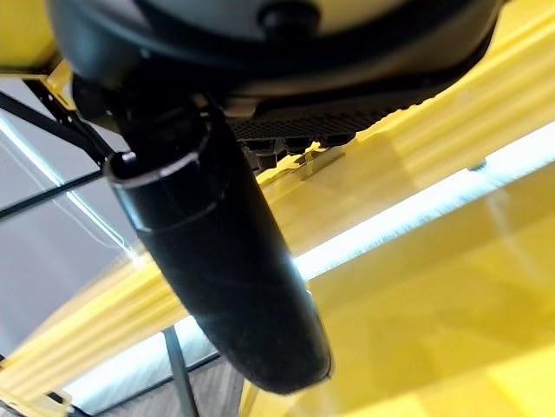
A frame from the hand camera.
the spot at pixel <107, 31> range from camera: 4.4cm
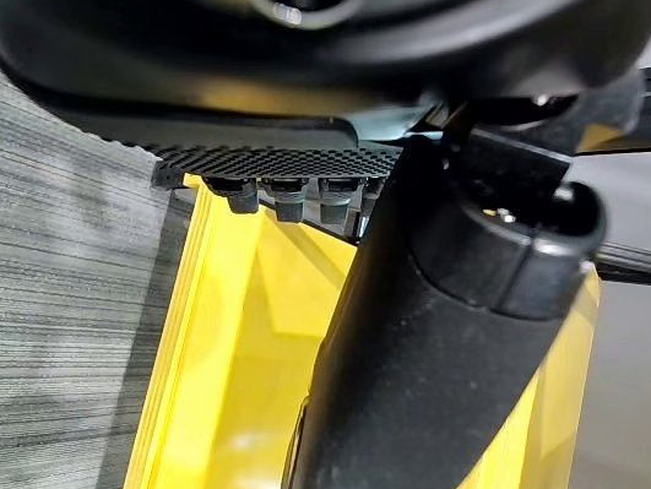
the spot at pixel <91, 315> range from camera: 57.9cm
